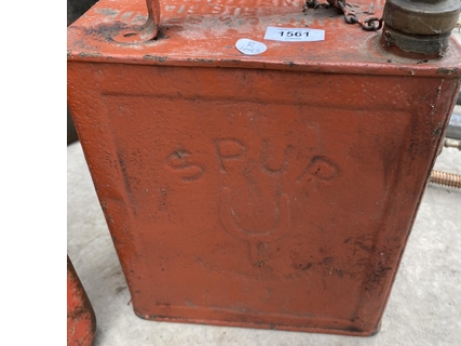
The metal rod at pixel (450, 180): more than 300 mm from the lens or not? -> Yes
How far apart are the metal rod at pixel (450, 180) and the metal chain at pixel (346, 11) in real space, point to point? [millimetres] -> Somewhere around 290 mm.
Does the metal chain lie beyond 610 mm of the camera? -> No
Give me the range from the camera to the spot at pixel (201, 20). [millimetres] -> The spot at pixel (201, 20) sits about 427 mm away.
